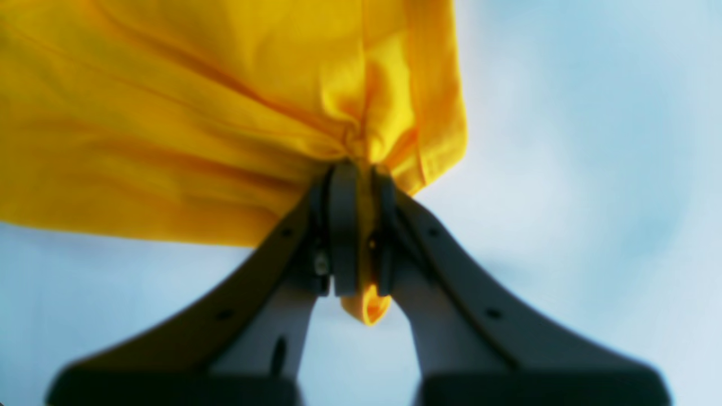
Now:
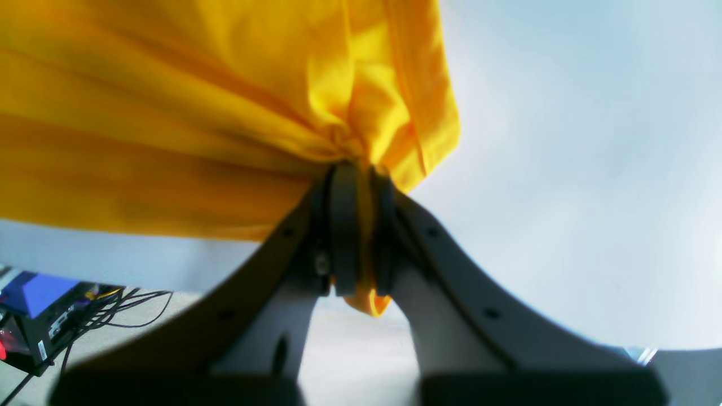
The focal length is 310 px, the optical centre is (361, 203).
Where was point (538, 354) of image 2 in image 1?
on the gripper
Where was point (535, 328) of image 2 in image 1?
on the gripper
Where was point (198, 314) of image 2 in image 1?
on the gripper
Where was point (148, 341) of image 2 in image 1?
on the gripper
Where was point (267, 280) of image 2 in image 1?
on the gripper
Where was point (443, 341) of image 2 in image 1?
on the gripper
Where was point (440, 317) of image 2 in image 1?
on the gripper
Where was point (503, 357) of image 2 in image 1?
on the gripper
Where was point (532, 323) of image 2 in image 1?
on the gripper
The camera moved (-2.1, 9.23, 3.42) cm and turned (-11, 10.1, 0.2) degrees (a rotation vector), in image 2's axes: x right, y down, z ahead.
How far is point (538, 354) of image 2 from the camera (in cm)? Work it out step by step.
In image 1: it moves with the camera, so can't triangulate
Depth by eye ≈ 5.0 cm
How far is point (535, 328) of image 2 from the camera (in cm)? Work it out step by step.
In image 1: it moves with the camera, so can't triangulate
Depth by eye ≈ 5.5 cm
